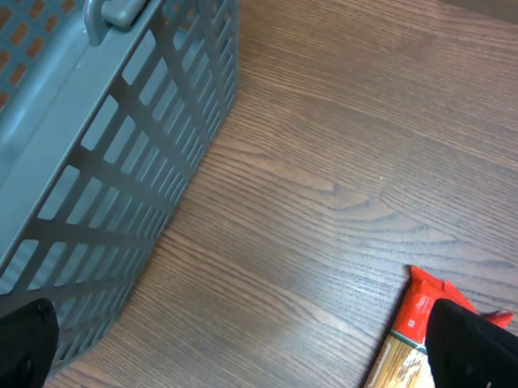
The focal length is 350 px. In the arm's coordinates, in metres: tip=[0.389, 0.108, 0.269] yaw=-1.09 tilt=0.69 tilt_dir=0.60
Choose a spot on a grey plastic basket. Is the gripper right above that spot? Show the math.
Grey plastic basket: at (58, 106)
Going straight down, the gripper lands at: (260, 288)
Error right in the image ≈ -0.068 m
Error up in the image ≈ 0.073 m
Image right, in the arm's axes = (cos(yaw), sin(yaw)) = (cos(-1.09), sin(-1.09)) = (0.462, -0.887)
Image up, in the arm's axes = (-sin(yaw), cos(yaw)) = (0.887, 0.462)
Move = error right × image right + error up × image up = -0.068 × (0.462, -0.887) + 0.073 × (0.887, 0.462) = (0.033, 0.094) m
Goal = tip + move = (0.389, 0.108) + (0.033, 0.094) = (0.422, 0.202) m
Length of the move = √(0.033² + 0.094²) = 0.100 m
Lined up (within 0.02 m)? 0.100 ≥ 0.02, so no
